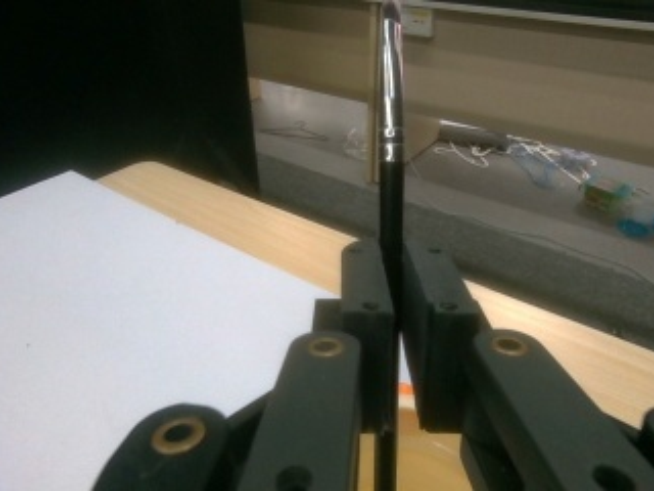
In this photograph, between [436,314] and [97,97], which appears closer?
[436,314]

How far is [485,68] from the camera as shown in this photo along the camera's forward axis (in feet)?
4.981

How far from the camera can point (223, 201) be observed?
520 millimetres

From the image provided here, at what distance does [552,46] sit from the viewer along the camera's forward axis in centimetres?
136.1

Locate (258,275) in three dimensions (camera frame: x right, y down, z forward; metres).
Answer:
(-0.057, 0.025, 0.377)

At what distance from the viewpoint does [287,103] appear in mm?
2868

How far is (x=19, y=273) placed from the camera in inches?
15.25

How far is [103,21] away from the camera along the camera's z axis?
958mm

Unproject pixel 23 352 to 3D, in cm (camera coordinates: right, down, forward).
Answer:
(-21.0, 7.5, 31.7)

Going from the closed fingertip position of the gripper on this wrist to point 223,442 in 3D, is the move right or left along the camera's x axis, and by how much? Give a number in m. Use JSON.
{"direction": "left", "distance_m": 0.027}

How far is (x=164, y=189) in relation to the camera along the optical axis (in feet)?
1.795

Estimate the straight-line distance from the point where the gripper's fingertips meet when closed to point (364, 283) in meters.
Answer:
0.027

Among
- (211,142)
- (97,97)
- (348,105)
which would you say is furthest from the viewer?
(348,105)

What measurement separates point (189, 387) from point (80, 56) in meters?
0.918

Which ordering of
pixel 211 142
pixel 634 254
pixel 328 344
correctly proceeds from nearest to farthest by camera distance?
pixel 328 344 < pixel 211 142 < pixel 634 254

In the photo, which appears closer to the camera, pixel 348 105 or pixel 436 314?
pixel 436 314

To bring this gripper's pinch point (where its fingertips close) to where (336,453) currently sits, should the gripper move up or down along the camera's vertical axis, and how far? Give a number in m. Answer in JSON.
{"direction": "down", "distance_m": 0.016}

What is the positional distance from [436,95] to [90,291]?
5.139 ft

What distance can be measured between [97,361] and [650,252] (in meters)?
1.820

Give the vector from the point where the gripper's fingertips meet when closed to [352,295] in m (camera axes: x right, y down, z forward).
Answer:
(-0.010, 0.003, -0.030)

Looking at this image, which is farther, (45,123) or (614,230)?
(614,230)

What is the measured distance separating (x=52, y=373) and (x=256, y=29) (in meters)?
2.033

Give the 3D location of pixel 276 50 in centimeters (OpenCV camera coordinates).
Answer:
(-22.4, -88.1, 201.4)

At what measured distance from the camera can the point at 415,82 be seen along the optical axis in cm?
169.7

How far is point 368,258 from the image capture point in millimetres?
96

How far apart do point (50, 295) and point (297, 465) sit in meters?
0.385
